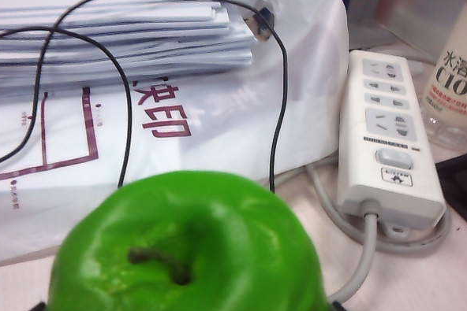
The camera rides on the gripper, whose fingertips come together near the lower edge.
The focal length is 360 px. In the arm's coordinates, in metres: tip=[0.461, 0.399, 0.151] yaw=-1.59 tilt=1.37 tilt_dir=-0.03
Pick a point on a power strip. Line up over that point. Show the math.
Power strip: at (387, 168)
Going straight down, the gripper lands at: (189, 306)
Gap right in the picture ≈ 0.114 m
Gap up in the picture ≈ 0.123 m
Picture right, in the arm's axes = (cos(yaw), sin(yaw)) = (cos(-1.59), sin(-1.59)) = (-0.019, -1.000)
Picture up, in the arm's axes = (-sin(yaw), cos(yaw)) = (1.000, -0.019)
Move = gap right * picture right + gap up * picture up = 0.114 * (-0.019, -1.000) + 0.123 * (1.000, -0.019) = (0.121, -0.116) m
Target = tip + move = (0.461, 0.399) + (0.121, -0.116) = (0.582, 0.283) m
Distance to move = sqrt(0.121^2 + (-0.116)^2) = 0.168 m
Lined up already (within 0.02 m)? 0.168 >= 0.02, so no
